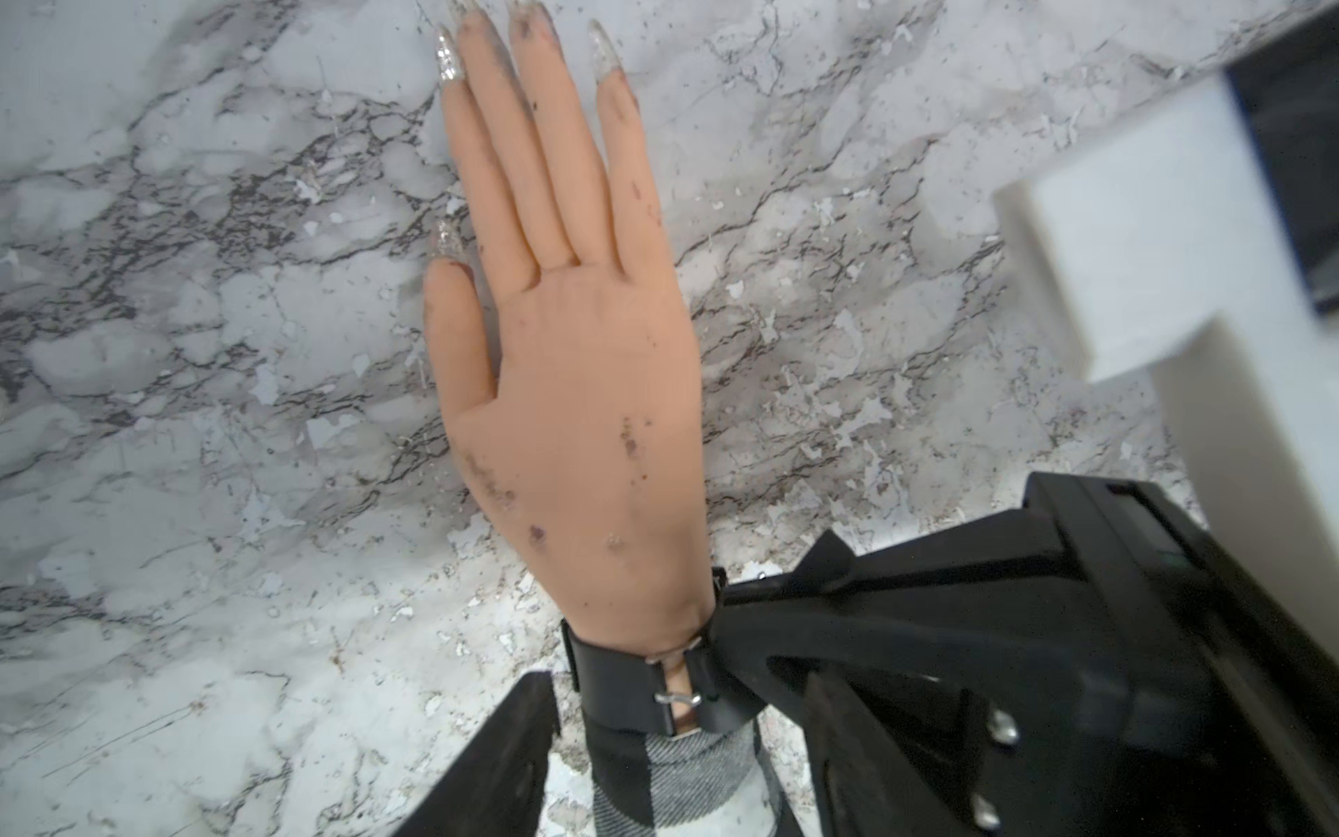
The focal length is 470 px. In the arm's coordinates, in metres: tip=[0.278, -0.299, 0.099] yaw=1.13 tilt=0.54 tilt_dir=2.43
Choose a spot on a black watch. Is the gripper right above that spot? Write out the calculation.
Black watch: pixel (630, 699)
Going straight down, the gripper lands at: (639, 577)
Offset right in the image ≈ -0.007 m
Offset up in the image ≈ -0.018 m
Image right, in the arm's axes = (cos(yaw), sin(yaw)) = (cos(1.13), sin(1.13)) = (0.427, 0.904)
Image up, in the arm's axes = (-sin(yaw), cos(yaw)) = (-0.904, 0.427)
Move = offset right × image right + offset up × image up = -0.007 × (0.427, 0.904) + (-0.018) × (-0.904, 0.427) = (0.013, -0.014) m
Goal = tip + move = (0.278, -0.299) + (0.013, -0.014) = (0.291, -0.313) m
Length of the move = √(0.013² + (-0.014)²) = 0.019 m
Lined up (within 0.02 m)? 0.019 < 0.02, so yes
